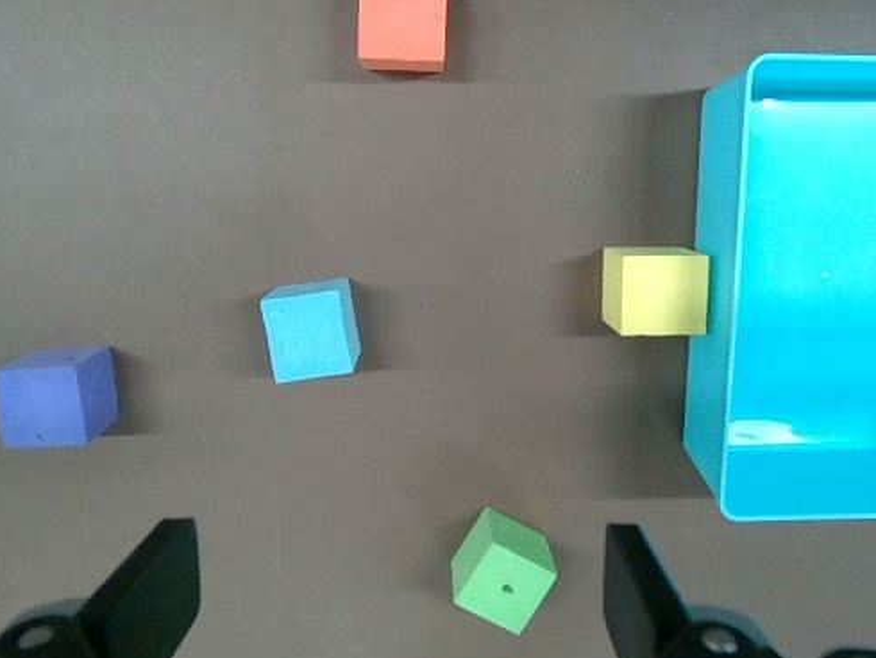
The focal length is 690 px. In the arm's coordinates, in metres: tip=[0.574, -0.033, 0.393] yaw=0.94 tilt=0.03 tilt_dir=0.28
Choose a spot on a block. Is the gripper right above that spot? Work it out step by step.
Block: pixel (503, 565)
Going straight down, the gripper lands at: (422, 295)
Offset right in the picture: about 0.057 m
Offset up in the picture: about -0.202 m
Picture right, in the arm's axes = (cos(yaw), sin(yaw)) = (cos(0.94), sin(0.94)) = (0.590, 0.808)
Picture up, in the arm's axes = (-sin(yaw), cos(yaw)) = (-0.808, 0.590)
Move = offset right * picture right + offset up * picture up = 0.057 * (0.590, 0.808) + (-0.202) * (-0.808, 0.590) = (0.197, -0.073) m
Goal = tip + move = (0.574, -0.033) + (0.197, -0.073) = (0.771, -0.106) m
Distance to move = sqrt(0.197^2 + (-0.073)^2) = 0.210 m
Lined up (within 0.02 m)? 0.210 >= 0.02, so no
